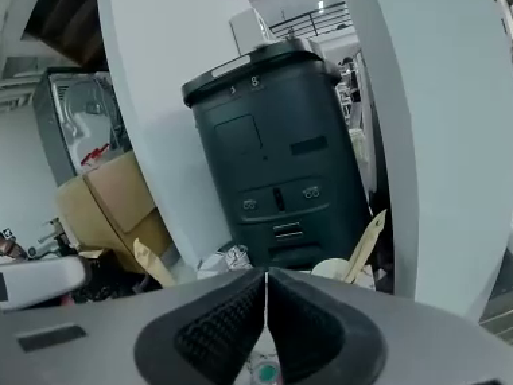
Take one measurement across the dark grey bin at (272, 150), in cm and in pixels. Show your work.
Physical size ≈ 51.9 cm
Edge pixels: (214, 181), (349, 135)
Apparent size = √((349 - 214)² + (181 - 135)²) = 143 px
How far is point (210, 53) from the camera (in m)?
1.265
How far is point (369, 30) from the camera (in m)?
0.308
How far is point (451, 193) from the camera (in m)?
0.261
